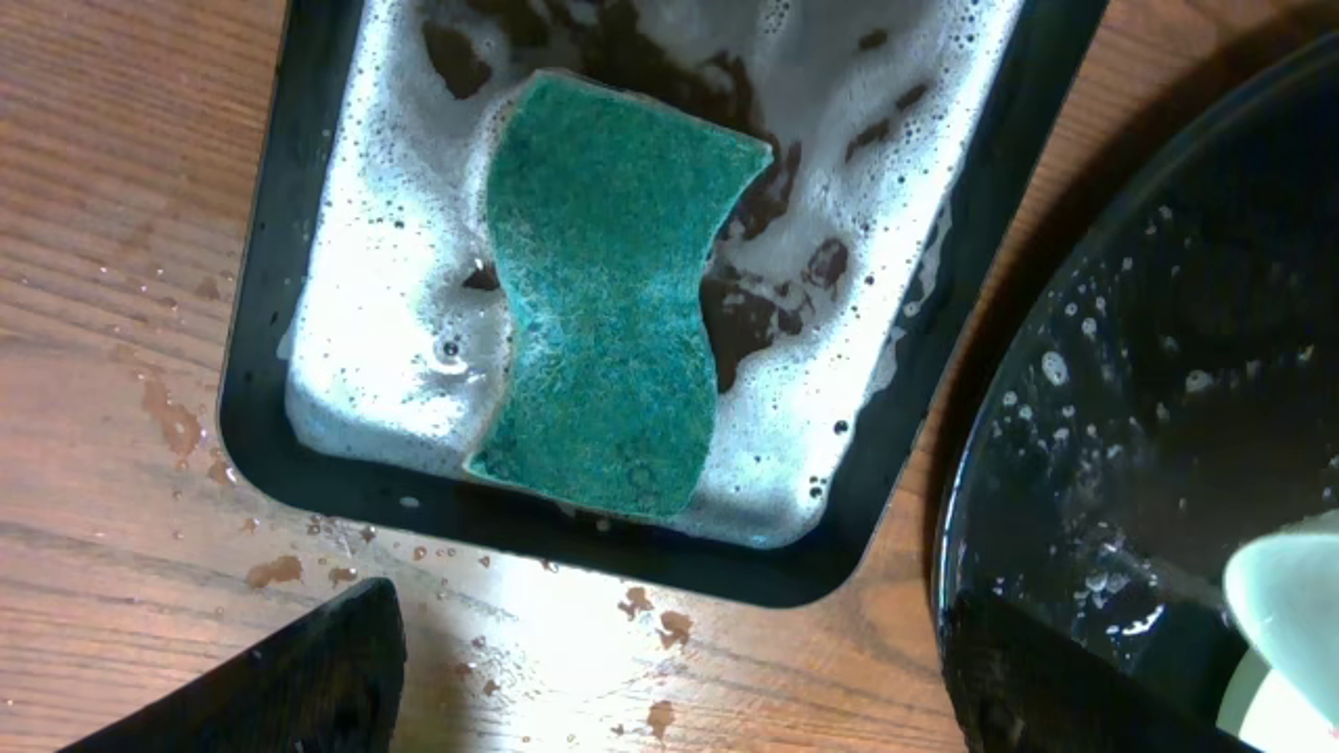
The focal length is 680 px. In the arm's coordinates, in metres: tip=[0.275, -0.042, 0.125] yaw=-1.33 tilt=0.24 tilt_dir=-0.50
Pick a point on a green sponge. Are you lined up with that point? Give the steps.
Green sponge: at (620, 176)
Going straight down, the gripper lands at: (612, 394)
Gap right in the picture ≈ 0.002 m
Gap up in the picture ≈ 0.060 m
Picture right, in the arm's axes = (cos(yaw), sin(yaw)) = (cos(-1.33), sin(-1.33)) = (0.238, -0.971)
Picture up, in the arm's axes = (-sin(yaw), cos(yaw)) = (0.971, 0.238)
Move = gap right × picture right + gap up × picture up = 0.002 × (0.238, -0.971) + 0.060 × (0.971, 0.238) = (0.059, 0.012) m
Goal = tip + move = (0.275, -0.042) + (0.059, 0.012) = (0.334, -0.030) m
Distance to move = √(0.059² + 0.012²) = 0.060 m
Lined up (within 0.02 m)? 0.060 ≥ 0.02, so no
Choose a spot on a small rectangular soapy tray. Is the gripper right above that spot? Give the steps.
Small rectangular soapy tray: at (783, 576)
Going straight down, the gripper lands at: (612, 394)
Gap right in the picture ≈ 0.056 m
Gap up in the picture ≈ -0.066 m
Picture right, in the arm's axes = (cos(yaw), sin(yaw)) = (cos(-1.33), sin(-1.33)) = (0.238, -0.971)
Picture up, in the arm's axes = (-sin(yaw), cos(yaw)) = (0.971, 0.238)
Move = gap right × picture right + gap up × picture up = 0.056 × (0.238, -0.971) + (-0.066) × (0.971, 0.238) = (-0.051, -0.070) m
Goal = tip + move = (0.275, -0.042) + (-0.051, -0.070) = (0.224, -0.112) m
Distance to move = √((-0.051)² + (-0.070)²) = 0.087 m
Lined up (within 0.02 m)? 0.087 ≥ 0.02, so no
